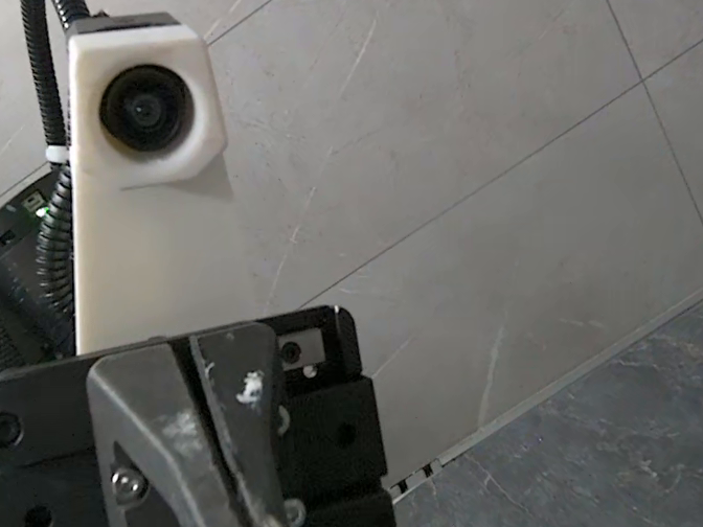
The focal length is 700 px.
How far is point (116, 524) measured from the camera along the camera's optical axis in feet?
0.522

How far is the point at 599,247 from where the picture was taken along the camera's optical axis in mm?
748

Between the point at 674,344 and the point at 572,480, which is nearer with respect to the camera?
the point at 572,480

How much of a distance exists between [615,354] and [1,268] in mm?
593

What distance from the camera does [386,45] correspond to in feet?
2.165

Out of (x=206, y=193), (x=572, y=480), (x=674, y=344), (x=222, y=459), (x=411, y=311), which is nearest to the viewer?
(x=222, y=459)

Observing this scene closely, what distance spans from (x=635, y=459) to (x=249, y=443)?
51.5 cm

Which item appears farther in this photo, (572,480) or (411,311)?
(411,311)

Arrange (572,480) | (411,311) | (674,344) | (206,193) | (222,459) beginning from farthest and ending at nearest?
(411,311), (674,344), (572,480), (206,193), (222,459)

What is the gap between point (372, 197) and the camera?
0.699 m

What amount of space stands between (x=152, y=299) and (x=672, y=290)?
708 millimetres

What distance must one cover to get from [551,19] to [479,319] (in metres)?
0.287

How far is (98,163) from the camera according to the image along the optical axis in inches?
6.38

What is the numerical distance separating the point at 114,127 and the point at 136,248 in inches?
1.15

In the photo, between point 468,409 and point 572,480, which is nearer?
point 572,480

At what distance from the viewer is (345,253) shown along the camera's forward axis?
2.329 feet

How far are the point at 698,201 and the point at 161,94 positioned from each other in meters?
0.708

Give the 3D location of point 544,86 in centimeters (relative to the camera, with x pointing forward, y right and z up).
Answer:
(69.4, 18.2, 16.2)

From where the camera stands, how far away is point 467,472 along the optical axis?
2.195 feet

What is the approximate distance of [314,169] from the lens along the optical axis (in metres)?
0.682

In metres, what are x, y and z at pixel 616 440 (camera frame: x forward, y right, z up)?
(0.604, 0.214, -0.136)

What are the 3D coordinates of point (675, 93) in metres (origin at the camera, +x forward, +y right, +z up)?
(0.715, 0.313, 0.158)

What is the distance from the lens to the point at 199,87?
16.3 centimetres
